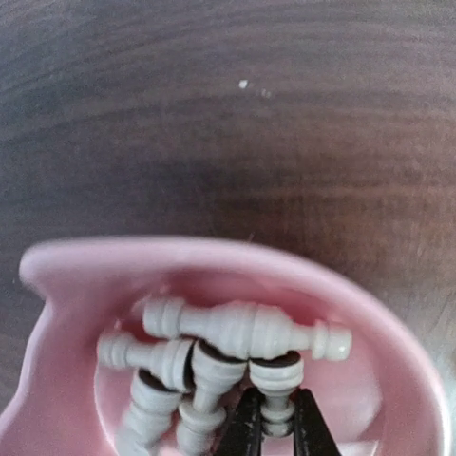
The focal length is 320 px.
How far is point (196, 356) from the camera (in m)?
0.08
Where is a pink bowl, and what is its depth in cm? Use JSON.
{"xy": [64, 410], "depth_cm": 8.1}
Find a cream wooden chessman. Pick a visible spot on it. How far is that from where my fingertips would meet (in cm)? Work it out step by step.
Where the fingertips would meet: pixel (278, 403), depth ~ 9.3 cm
Cream wooden chessman: pixel (243, 330), depth ~ 8.0 cm
Ahead = object depth - fingertip depth = 8.0 - 9.3 = -1.3 cm
Right of the fingertips ~ -0.9 cm
Down from the fingertips ~ -2.9 cm
Straight-line distance = sqrt(ahead**2 + right**2 + down**2) = sqrt((-1.3)**2 + (-0.9)**2 + (-2.9)**2) = 3.3 cm
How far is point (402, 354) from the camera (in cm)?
6.7
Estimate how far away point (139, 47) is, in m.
0.11
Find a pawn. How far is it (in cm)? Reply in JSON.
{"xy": [277, 377], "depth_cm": 8.0}
